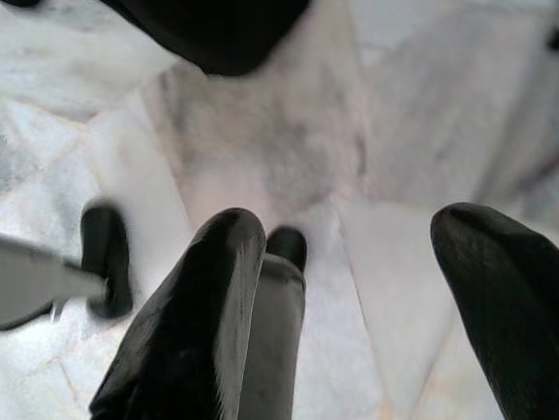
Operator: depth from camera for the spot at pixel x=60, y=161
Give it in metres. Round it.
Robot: 0.63 m.
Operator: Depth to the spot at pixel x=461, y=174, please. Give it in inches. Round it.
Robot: Its depth is about 23 in.
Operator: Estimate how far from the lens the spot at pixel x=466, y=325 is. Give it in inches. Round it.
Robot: 3 in from the camera.
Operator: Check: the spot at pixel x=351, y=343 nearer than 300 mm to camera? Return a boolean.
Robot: false
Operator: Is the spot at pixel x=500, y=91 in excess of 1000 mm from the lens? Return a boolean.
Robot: false
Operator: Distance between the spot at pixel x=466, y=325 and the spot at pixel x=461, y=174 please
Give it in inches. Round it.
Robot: Just about 22 in.
